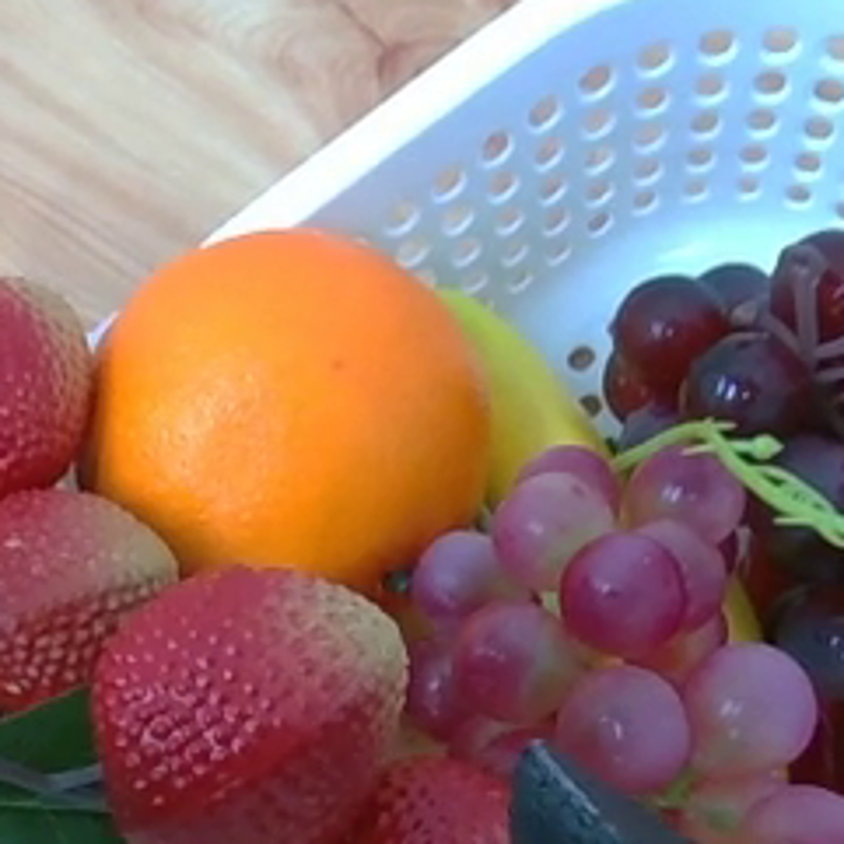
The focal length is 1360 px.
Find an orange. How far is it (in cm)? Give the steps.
Pixel: (292, 411)
Endpoints: (98, 381), (488, 427)
Size in pixels = √((488 − 98)² + (427 − 381)²) = 393 px
Physical size ≈ 6.6 cm
Depth = focal length × physical size / size in pixels = 1360 × 6.6 / 393 = 22.8 cm
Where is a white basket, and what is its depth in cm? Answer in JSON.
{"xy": [737, 85], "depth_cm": 27.5}
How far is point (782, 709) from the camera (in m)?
0.176
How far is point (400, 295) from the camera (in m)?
0.225
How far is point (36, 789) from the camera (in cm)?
16.4
